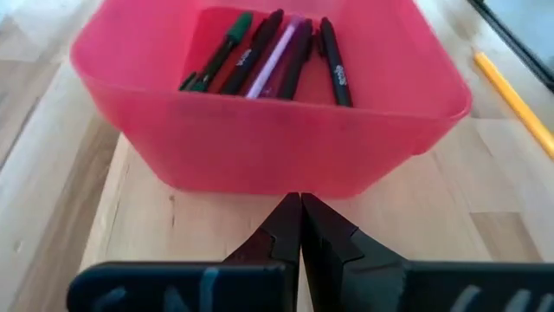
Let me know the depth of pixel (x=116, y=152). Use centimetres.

13.8cm

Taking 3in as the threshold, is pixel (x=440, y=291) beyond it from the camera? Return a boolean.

false

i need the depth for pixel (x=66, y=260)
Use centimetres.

10.7cm

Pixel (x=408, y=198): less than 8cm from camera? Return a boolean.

false

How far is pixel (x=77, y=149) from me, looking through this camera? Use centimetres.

13.5cm

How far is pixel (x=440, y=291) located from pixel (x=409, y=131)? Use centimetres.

6.5cm

